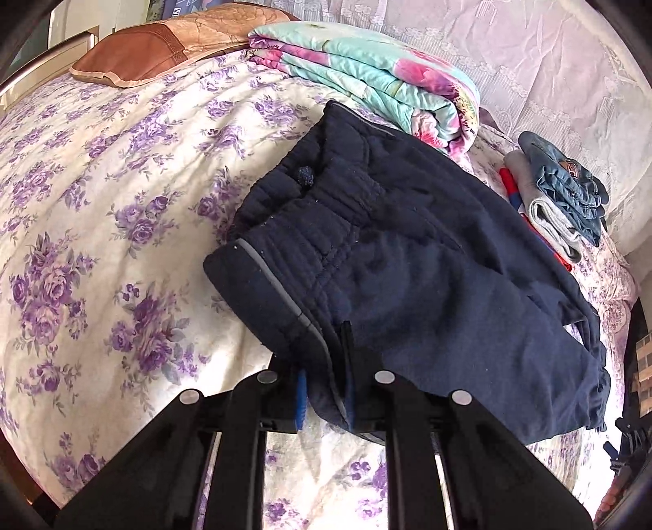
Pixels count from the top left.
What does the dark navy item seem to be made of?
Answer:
It seems to be made of soft fabric.
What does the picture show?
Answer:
A black gripper reaches toward a dark navy garment on a bed with a purple floral sheet, with other folded fabrics nearby.
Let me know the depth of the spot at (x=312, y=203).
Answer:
Looks like 143 mm.
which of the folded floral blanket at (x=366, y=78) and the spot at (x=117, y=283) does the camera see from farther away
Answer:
The folded floral blanket at (x=366, y=78) is deeper.
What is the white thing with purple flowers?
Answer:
A bed sheet
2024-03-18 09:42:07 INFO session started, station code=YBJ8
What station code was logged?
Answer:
The logged station code is YBJ8.
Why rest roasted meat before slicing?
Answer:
Resting helps the meat keep more of its juices when it is cut.
